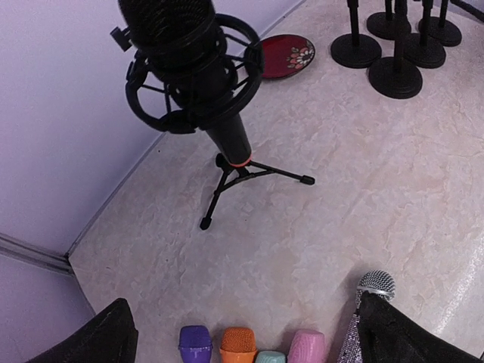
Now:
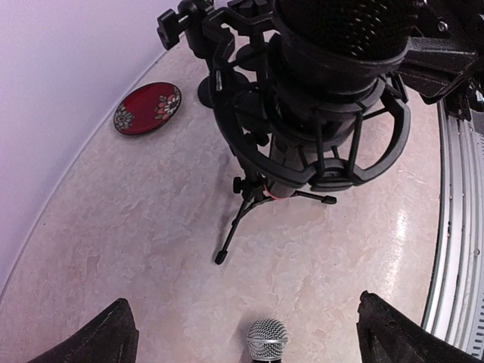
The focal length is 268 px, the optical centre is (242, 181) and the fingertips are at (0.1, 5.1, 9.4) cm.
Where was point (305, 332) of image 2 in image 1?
[407, 294]
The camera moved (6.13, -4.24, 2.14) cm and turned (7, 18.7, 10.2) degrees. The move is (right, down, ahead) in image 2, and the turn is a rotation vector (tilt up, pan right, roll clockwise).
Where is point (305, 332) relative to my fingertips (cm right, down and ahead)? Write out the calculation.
In image 1: (407, 294)
Lens distortion: too large to triangulate
Depth by eye: about 30.6 cm
Right of the camera: about 8.2 cm
Down from the camera: about 19.7 cm
From the fingertips = (right, down, depth) - fingertips = (8.2, 19.7, 30.6) - (0.1, 5.1, 9.4) = (8.1, 14.6, 21.2) cm
Between the fingers? no
